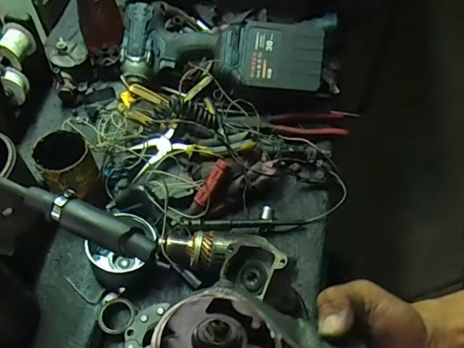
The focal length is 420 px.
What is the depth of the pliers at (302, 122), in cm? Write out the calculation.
Edges: (246, 119), (358, 117)
True span across the view ≈ 18.5 cm
Apparent span = √((358 − 246)² + (119 − 117)²) = 112 px
Depth = focal length × true span / apparent span = 420 × 18.5 / 112 = 69.4 cm
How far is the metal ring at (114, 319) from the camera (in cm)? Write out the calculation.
Edges: (124, 298), (106, 334)
True span across the view ≈ 5.3 cm
Apparent span = √((124 − 106)² + (334 − 298)²) = 40 px
Depth = focal length × true span / apparent span = 420 × 5.3 / 40 = 55.6 cm
